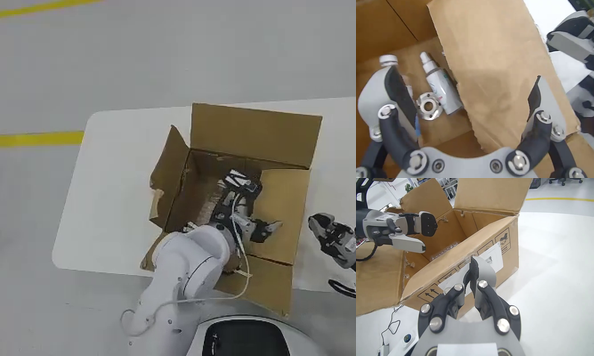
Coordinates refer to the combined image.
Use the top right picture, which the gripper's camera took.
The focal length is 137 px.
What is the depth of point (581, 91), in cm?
97.2
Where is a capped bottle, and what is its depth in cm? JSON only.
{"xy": [388, 59], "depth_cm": 25.1}
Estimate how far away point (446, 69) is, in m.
0.30
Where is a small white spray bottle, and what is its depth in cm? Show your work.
Position in the image: (437, 87)
Edges: (421, 52), (456, 109)
Size in the image = √((456 - 421)² + (109 - 52)²) = 67 px
Real size ≈ 13.6 cm
Depth = focal length × real size / size in the image = 137 × 13.6 / 67 = 27.8 cm
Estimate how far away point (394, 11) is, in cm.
19.1
